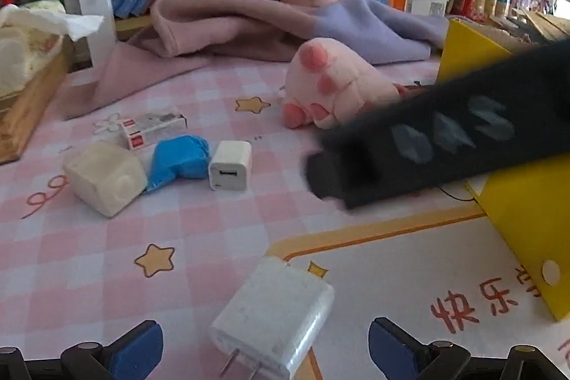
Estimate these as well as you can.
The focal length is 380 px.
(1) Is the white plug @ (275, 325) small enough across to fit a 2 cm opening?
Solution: no
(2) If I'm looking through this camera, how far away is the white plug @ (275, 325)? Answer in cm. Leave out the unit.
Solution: 16.8
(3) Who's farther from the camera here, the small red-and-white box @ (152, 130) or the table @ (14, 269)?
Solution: small red-and-white box
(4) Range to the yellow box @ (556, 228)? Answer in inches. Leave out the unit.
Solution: 7.4
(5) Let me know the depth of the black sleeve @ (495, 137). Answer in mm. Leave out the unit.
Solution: 49
